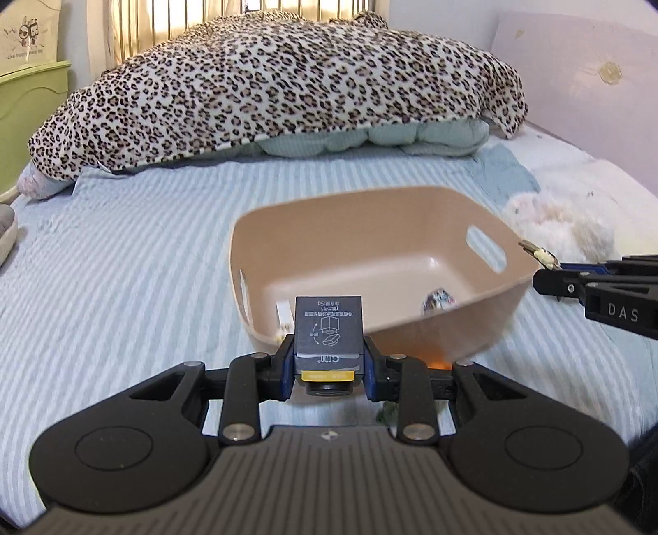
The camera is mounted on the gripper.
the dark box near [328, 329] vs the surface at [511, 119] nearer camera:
the dark box near [328, 329]
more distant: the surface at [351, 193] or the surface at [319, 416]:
the surface at [351, 193]
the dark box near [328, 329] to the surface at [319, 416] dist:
168 mm
